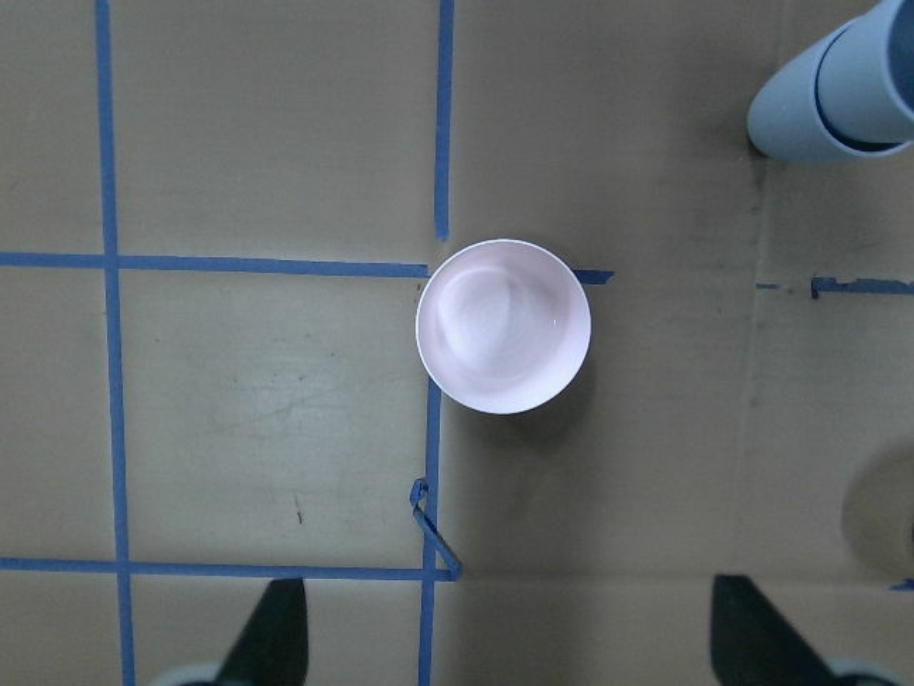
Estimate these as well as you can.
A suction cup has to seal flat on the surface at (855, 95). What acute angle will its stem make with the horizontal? Approx. 6°
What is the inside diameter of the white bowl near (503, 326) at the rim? Approx. 11 cm
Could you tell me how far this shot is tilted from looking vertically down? Approx. 9°
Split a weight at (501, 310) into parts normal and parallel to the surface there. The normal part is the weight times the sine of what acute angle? Approx. 88°
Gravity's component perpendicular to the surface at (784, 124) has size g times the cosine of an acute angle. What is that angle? Approx. 85°
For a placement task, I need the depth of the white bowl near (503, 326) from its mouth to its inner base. Approx. 4 cm
